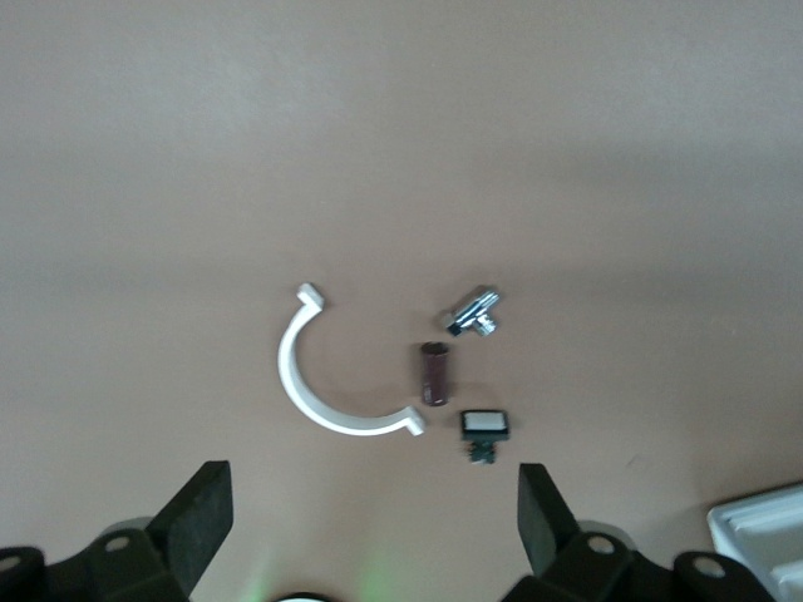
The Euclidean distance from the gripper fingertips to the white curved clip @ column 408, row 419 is 35.9 cm.
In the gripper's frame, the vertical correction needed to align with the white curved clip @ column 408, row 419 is 8.9 cm down.
